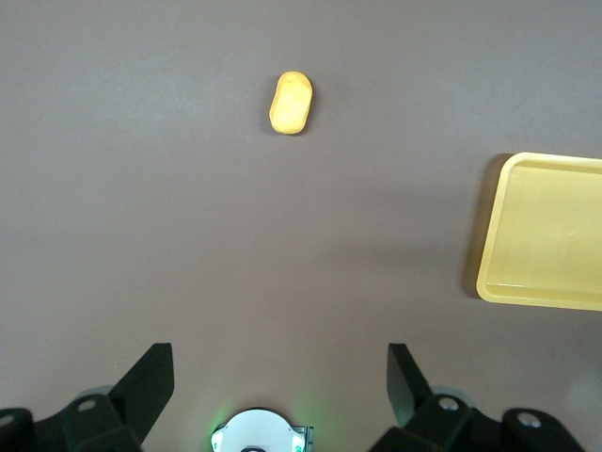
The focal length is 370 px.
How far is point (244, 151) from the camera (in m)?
0.60
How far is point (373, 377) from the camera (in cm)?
69.6
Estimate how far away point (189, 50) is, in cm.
56.7
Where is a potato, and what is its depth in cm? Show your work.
Location: (290, 103)
Opposite edges: (283, 134), (300, 72)
Apparent size = √((300 - 283)² + (134 - 72)²) = 64 px
Actual size ≈ 9.3 cm
Depth = focal length × actual size / apparent size = 370 × 9.3 / 64 = 53.8 cm
